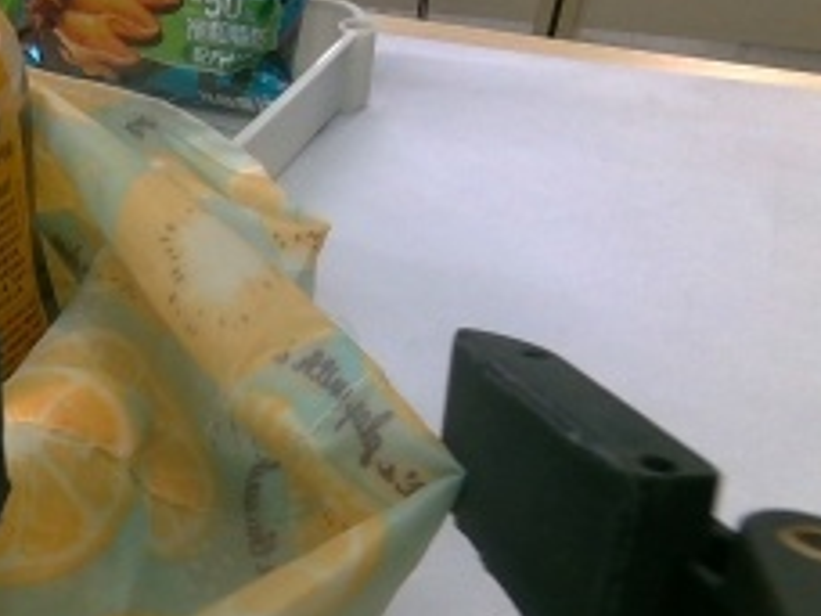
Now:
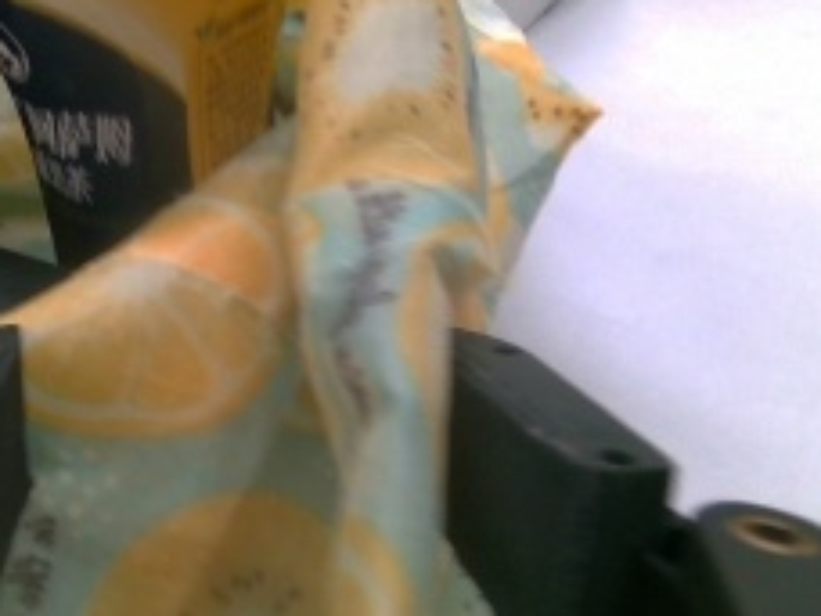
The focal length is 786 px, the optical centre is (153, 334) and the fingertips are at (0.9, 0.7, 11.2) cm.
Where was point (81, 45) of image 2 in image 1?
out of view
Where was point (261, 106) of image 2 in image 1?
[24, 263]
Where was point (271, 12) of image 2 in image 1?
[14, 193]
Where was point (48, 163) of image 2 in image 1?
out of view
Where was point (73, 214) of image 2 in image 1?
out of view
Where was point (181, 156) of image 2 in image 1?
out of view
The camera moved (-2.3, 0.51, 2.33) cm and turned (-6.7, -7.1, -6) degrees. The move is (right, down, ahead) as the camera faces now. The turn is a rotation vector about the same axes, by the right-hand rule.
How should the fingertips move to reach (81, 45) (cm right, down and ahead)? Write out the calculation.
Match in image 1: out of view, so can't triangulate
Depth ≈ 12.1 cm
Right of the camera = (x − centre x) × depth / focal length = (81 − 153) × 12.1 / 786 = -1.1 cm
Down from the camera = (y − centre y) × depth / focal length = (45 − 334) × 12.1 / 786 = -4.4 cm
Offset = (right, down, depth) − fingertips = (-1.1, -4.4, 12.1) − (0.9, 0.7, 11.2) = (-2.0, -5.1, 0.9) cm
Would the fingertips close on that exact spot? no
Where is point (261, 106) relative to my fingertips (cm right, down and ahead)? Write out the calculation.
Match in image 1: (24, 263)
Lens distortion: small
With the camera's turn undone = (24, 263) rotated by (6.7, 7.1, 6) degrees = (134, 162)
Disparity in x = 134 − 261 = -127 px
Pixels from centre = 134 − 153 = -19 px
Depth = (focal length × move right − pixels from centre × move ahead) / disparity = (786 × (-2.3) − (-19) × 2.33) / (-127) = (-1807.8 − (-44.27)) / (-127) = -1763.53 / (-127) = 13.9 cm
Right of the camera = (x − centre x) × depth / focal length = (261 − 153) × 13.9 / 786 = 1.9 cm
Down from the camera = (y − centre y) × depth / focal length = (106 − 334) × 13.9 / 786 = -4.0 cm
Offset = (right, down, depth) − fingertips = (1.9, -4.0, 13.9) − (0.9, 0.7, 11.2) = (1.0, -4.7, 2.7) cm
Would the fingertips close on that exact spot? no
